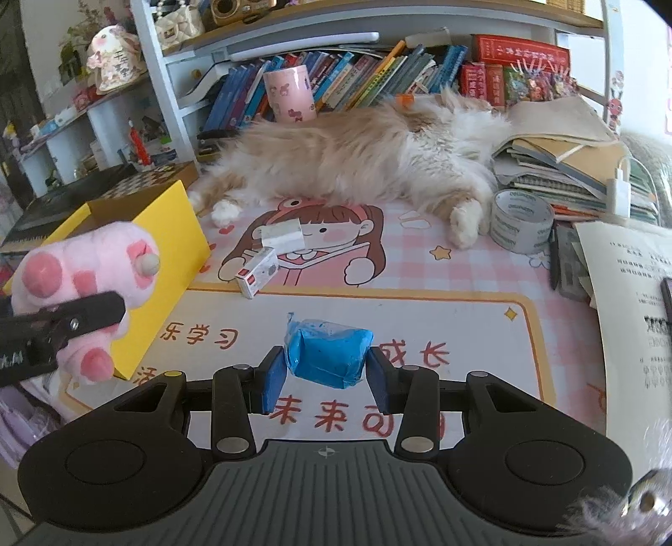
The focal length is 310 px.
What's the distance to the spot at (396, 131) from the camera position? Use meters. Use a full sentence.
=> Relative to the camera, the spot at (396, 131) sits at a depth of 0.393 m.
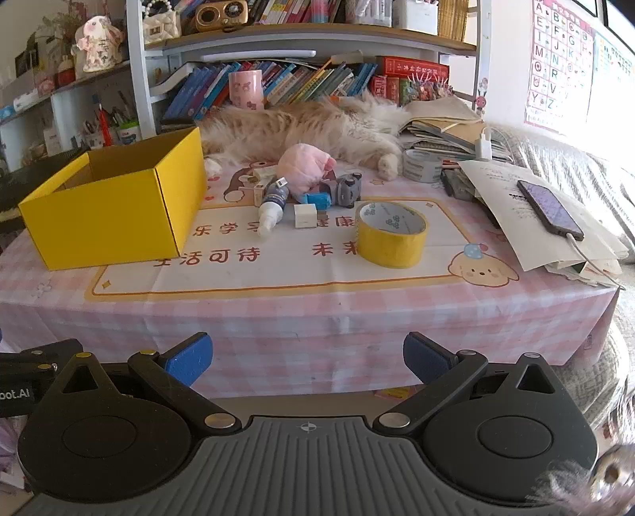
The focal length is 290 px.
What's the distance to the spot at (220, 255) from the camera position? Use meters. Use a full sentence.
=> Relative to the camera, the spot at (220, 255) sits at a depth of 0.348 m.
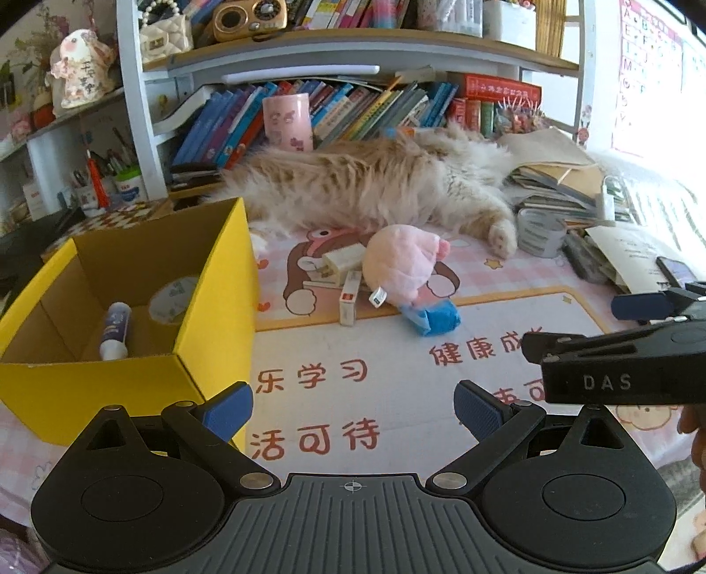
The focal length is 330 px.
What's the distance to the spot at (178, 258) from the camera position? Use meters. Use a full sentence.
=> Relative to the camera, the spot at (178, 258) sits at a depth of 0.327 m.
